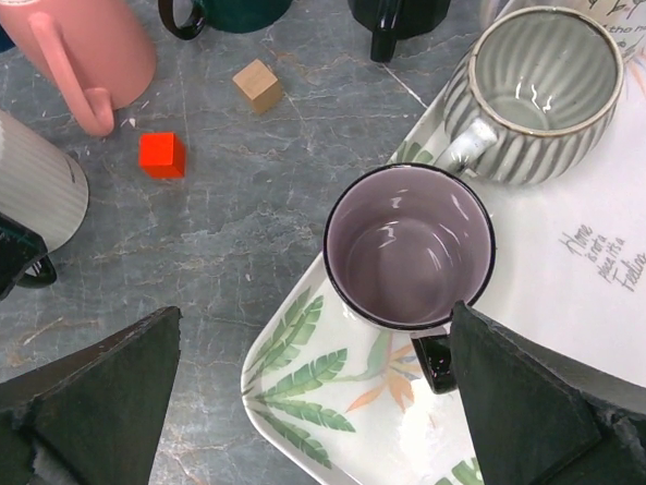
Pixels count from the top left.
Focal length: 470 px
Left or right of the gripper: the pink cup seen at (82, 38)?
left
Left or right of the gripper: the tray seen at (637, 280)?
right
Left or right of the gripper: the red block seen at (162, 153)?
left
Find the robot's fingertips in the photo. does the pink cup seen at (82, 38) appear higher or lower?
higher
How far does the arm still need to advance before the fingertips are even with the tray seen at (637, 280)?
about 10.9 cm
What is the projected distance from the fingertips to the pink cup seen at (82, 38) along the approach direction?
about 22.5 cm
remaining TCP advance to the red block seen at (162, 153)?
about 19.2 cm
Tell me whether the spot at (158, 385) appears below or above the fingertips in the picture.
below
